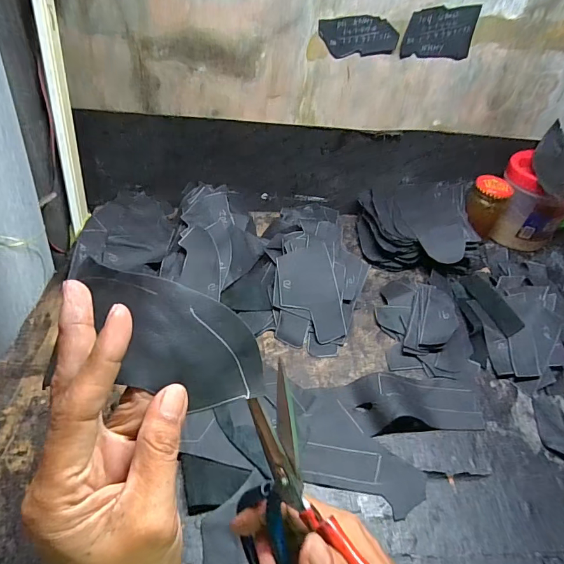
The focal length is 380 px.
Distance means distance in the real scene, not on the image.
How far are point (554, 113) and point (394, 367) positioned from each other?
1.748 ft

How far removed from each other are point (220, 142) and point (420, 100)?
1.171 feet

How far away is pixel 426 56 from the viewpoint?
596 mm

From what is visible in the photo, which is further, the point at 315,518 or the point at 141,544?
the point at 315,518

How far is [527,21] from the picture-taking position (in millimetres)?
560

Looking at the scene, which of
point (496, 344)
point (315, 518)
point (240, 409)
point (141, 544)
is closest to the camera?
point (141, 544)

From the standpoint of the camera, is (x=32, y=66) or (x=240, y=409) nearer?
(x=240, y=409)

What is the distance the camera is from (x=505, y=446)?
1.430 ft

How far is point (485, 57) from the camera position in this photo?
1.951 ft

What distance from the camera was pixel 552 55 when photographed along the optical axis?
591 mm

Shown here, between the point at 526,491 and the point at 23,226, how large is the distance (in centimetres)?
67.2

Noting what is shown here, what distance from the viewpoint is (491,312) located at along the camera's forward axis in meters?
0.546

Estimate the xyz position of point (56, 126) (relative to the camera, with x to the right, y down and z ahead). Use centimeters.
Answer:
(-34.9, -24.0, 57.9)

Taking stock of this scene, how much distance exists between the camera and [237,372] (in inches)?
8.35

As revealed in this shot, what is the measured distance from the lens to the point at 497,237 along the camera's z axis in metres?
0.700

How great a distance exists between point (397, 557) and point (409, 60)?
0.660 m

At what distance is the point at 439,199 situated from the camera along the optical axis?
0.659 metres

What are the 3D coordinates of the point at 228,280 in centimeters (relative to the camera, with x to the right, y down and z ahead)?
(-7.6, -0.2, 53.9)

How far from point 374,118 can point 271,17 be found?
23.2 cm

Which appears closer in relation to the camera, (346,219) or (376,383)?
(376,383)

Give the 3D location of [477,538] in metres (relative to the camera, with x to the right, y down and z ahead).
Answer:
(0.184, 0.242, 0.369)

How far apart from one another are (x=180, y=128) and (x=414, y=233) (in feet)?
1.479

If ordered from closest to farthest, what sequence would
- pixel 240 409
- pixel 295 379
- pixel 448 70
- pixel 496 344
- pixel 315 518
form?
pixel 315 518 → pixel 240 409 → pixel 295 379 → pixel 496 344 → pixel 448 70
